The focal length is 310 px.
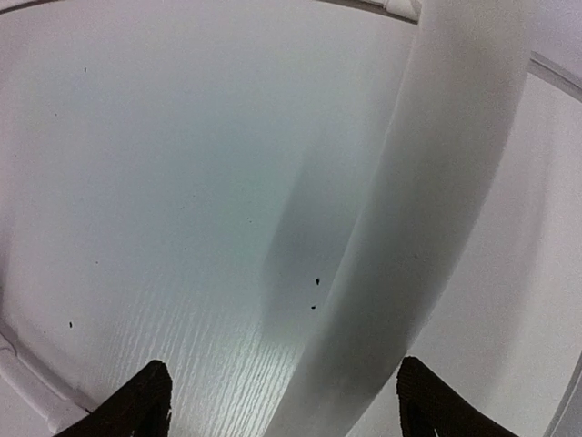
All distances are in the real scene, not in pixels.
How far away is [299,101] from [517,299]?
0.622 feet

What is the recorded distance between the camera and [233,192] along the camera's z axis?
7.51 inches

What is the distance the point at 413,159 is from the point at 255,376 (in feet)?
0.533

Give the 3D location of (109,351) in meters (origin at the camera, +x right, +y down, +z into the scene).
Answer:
(-0.128, 0.097, 0.191)

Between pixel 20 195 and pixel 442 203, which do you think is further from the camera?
pixel 20 195

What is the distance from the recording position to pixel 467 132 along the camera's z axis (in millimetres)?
170

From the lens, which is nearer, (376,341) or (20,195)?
(376,341)

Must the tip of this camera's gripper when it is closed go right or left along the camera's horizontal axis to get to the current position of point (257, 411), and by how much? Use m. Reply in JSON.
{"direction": "left", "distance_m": 0.019}

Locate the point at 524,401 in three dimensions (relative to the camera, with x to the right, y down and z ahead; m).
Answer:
(0.163, 0.124, 0.144)

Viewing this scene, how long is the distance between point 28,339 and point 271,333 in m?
0.231

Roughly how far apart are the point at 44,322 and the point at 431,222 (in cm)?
30.6

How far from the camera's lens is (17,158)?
232mm

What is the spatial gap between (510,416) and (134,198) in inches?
11.93

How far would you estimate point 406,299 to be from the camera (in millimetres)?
167

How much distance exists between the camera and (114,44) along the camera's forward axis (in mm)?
227

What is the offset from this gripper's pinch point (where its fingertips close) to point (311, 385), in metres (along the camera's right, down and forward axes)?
(0.014, 0.048, 0.075)

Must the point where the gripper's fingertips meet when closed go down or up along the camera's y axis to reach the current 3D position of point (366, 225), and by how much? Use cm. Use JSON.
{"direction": "up", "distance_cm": 4.8}

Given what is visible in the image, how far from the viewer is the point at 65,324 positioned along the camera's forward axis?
0.200 meters

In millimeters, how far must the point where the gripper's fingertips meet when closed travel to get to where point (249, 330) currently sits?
89

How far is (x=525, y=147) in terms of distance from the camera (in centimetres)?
16.5

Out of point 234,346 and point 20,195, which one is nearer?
point 234,346

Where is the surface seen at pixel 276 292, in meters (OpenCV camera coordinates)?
(-0.004, 0.043, 0.179)

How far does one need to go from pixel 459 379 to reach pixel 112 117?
30.8 centimetres

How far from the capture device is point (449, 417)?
0.188 ft

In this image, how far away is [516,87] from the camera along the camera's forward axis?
6.60 inches
